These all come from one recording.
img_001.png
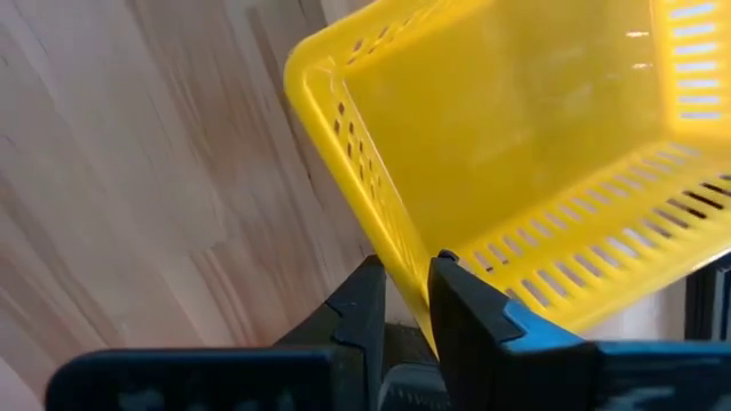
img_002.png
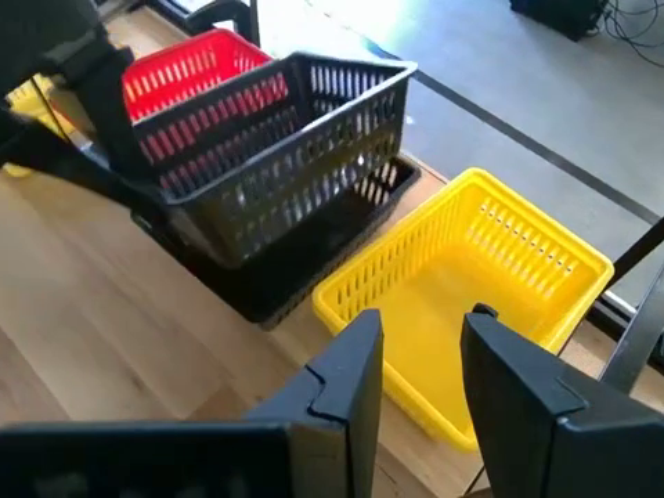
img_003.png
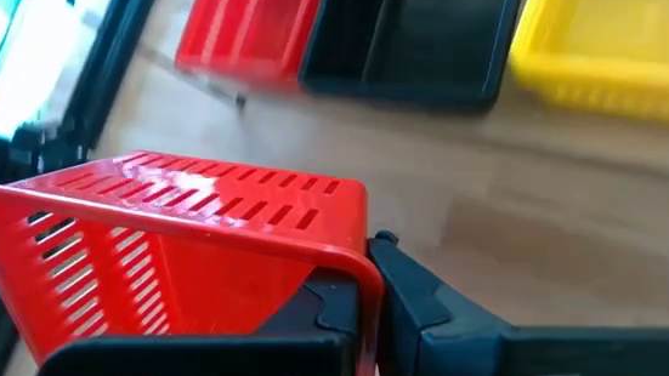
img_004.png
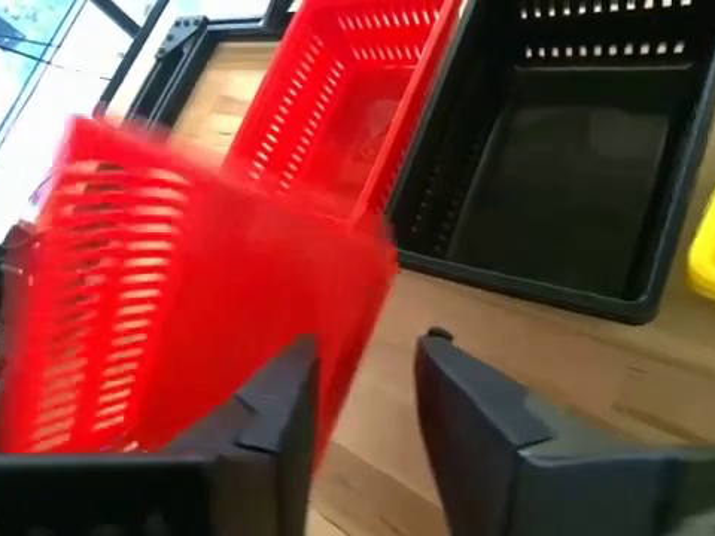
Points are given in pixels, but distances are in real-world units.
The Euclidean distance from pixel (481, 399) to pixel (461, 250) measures 25 cm.
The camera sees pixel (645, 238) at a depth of 27 cm.
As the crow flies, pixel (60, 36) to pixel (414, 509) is 376 cm.
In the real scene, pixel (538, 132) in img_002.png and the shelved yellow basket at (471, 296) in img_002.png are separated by 184 cm, point to point.
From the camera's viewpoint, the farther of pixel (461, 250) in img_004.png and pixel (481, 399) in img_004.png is pixel (461, 250) in img_004.png.
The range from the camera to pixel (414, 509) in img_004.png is 28 cm.
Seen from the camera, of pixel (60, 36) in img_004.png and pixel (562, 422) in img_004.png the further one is pixel (60, 36) in img_004.png.
